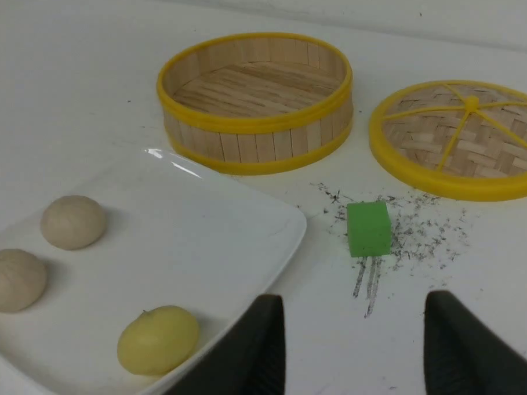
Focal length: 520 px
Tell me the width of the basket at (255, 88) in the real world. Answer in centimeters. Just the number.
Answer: 20.1
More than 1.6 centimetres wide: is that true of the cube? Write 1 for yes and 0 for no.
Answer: 1
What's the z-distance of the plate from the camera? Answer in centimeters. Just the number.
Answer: 46.5
